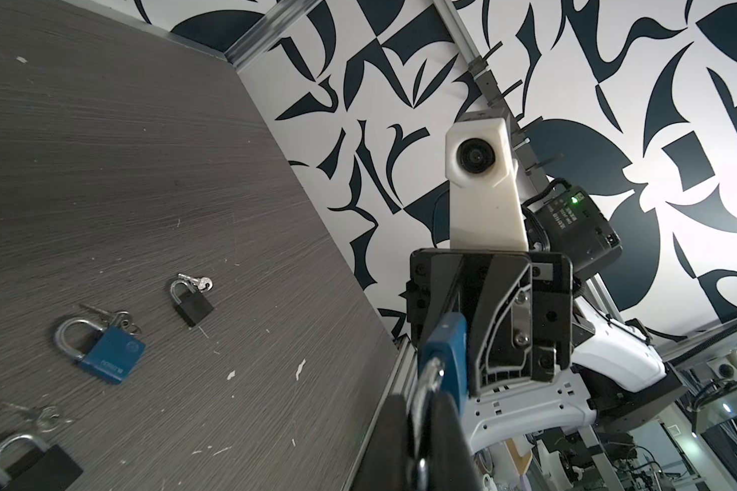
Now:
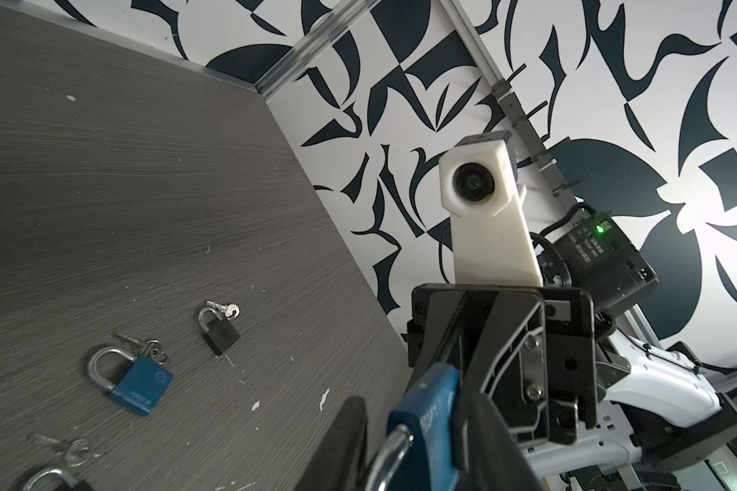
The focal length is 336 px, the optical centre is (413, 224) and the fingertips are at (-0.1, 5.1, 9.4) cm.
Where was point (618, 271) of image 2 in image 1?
[588, 237]
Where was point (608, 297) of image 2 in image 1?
[579, 261]
